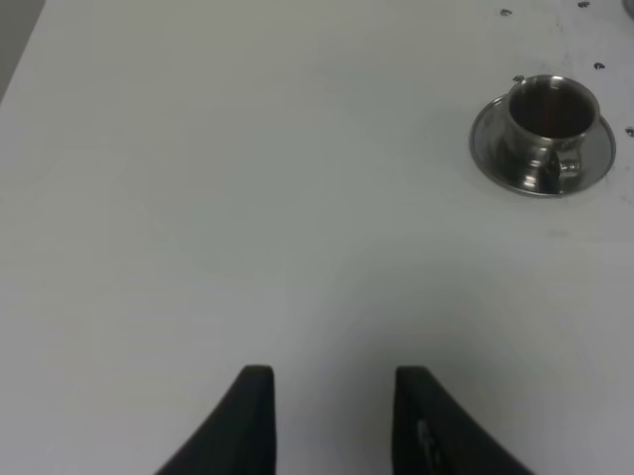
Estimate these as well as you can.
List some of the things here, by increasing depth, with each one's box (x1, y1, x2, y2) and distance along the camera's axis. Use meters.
metal saucer: [470, 95, 616, 197]; 0.424 m
metal cup: [501, 75, 600, 188]; 0.424 m

